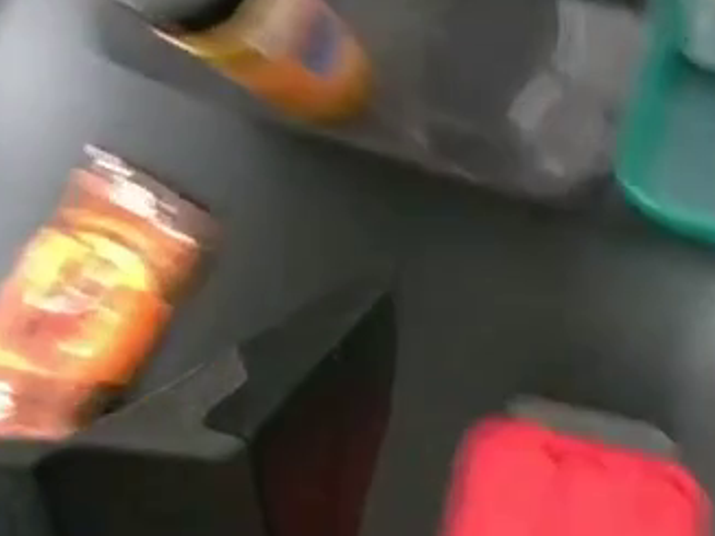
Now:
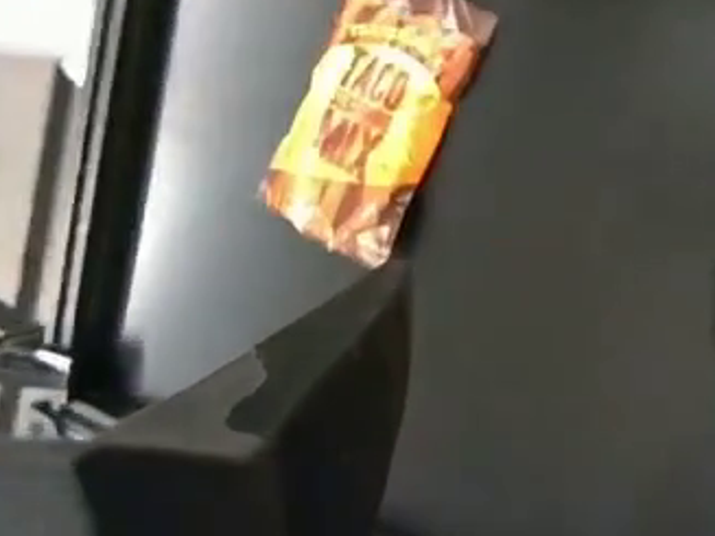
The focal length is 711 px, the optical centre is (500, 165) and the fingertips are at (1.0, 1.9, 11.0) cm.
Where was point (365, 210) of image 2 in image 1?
[53, 406]
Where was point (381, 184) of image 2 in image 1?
[73, 379]
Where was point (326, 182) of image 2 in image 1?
[14, 371]
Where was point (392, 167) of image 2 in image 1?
[88, 361]
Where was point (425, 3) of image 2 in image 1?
[149, 199]
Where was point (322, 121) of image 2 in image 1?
[20, 306]
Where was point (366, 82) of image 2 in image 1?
[76, 270]
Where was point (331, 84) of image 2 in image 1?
[37, 268]
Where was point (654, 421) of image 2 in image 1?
out of view
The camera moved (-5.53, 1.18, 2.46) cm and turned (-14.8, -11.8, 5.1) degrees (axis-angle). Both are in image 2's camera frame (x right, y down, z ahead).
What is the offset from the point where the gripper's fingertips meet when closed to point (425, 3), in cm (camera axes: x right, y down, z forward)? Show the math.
In image 1: (149, 199)
Lens distortion: small
With the camera's turn undone = (149, 199) rotated by (14.8, 11.8, -5.1) degrees = (309, 40)
Shift in x = 309 - 425 = -116 px
Pixels from centre = 309 - 500 = -191 px
Depth = (focal length × move right - pixels from centre × move ahead) / shift = (711 × (-5.53) - (-191) × 2.46) / (-116) = (-3931.83 - (-469.86)) / (-116) = -3461.97 / (-116) = 29.8 cm
Right of the camera = (x - centre x) × depth / focal length = (425 - 500) × 29.8 / 711 = -3.1 cm
Down from the camera = (y - centre y) × depth / focal length = (3 - 165) × 29.8 / 711 = -6.8 cm
From the fingertips = (right, down, depth) - fingertips = (-3.1, -6.8, 29.8) - (1.0, 1.9, 11.0) = (-4.1, -8.7, 18.8) cm
If I closed now, would that point be between the fingertips? no
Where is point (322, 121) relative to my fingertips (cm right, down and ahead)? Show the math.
In image 1: (20, 306)
Lens distortion: small
With the camera's turn undone = (20, 306) rotated by (14.8, 11.8, -5.1) degrees = (222, 146)
Shift in x = 222 - 322 = -100 px
Pixels from centre = 222 - 500 = -278 px
Depth = (focal length × move right - pixels from centre × move ahead) / shift = (711 × (-5.53) - (-278) × 2.46) / (-100) = (-3931.83 - (-683.88)) / (-100) = -3247.95 / (-100) = 32.5 cm
Right of the camera = (x - centre x) × depth / focal length = (322 - 500) × 32.5 / 711 = -8.1 cm
Down from the camera = (y - centre y) × depth / focal length = (121 - 165) × 32.5 / 711 = -2.0 cm
From the fingertips = (right, down, depth) - fingertips = (-8.1, -2.0, 32.5) - (1.0, 1.9, 11.0) = (-9.1, -3.9, 21.5) cm
If I closed now, would that point be between the fingertips? no
